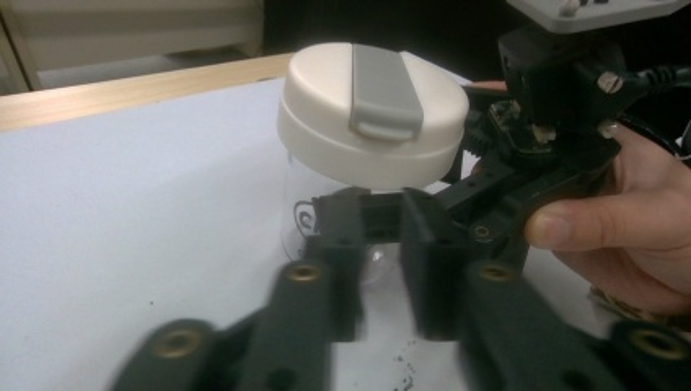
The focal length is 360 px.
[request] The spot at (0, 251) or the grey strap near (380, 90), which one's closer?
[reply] the grey strap near (380, 90)
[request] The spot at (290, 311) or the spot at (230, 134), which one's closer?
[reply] the spot at (290, 311)
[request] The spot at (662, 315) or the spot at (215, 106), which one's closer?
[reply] the spot at (662, 315)
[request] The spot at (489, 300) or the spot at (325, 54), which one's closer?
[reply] the spot at (489, 300)
